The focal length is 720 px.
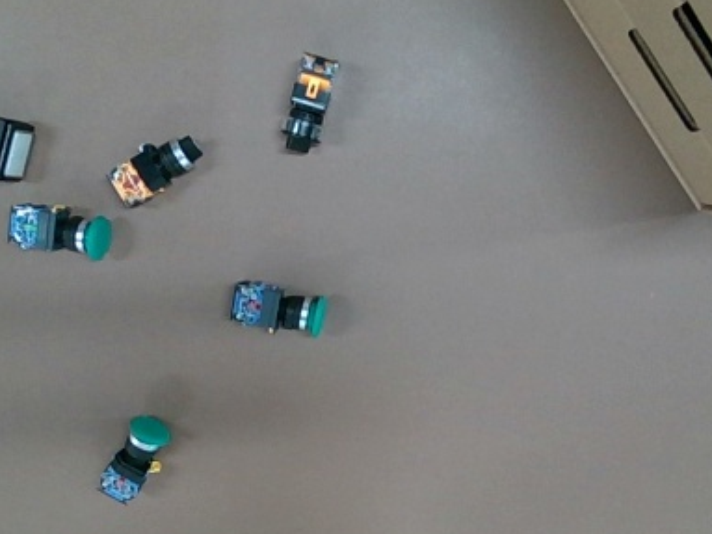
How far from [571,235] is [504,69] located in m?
0.151

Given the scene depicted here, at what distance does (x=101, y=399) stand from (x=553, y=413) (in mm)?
417

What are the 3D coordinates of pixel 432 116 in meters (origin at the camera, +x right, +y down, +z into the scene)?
(0.064, -0.126, 0.617)

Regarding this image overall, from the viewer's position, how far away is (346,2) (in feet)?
1.984

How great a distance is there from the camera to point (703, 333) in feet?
2.108

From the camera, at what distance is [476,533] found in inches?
26.43

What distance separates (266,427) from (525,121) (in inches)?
13.90

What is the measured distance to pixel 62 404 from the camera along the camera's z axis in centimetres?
65.4

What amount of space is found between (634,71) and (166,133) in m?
0.381

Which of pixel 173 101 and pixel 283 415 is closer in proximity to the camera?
pixel 173 101

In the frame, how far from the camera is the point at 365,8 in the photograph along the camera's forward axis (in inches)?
23.82

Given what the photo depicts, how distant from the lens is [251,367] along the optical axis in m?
0.649

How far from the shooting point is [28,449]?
2.168ft

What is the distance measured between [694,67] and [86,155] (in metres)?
0.474

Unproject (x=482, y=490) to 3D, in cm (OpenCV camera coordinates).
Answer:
(11.9, 21.0, 66.5)

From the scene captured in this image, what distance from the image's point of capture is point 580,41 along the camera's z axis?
23.96 inches

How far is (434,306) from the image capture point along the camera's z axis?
2.101 ft

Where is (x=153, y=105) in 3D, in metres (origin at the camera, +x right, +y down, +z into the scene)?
(-0.171, -0.136, 0.616)

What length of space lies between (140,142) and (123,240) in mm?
87
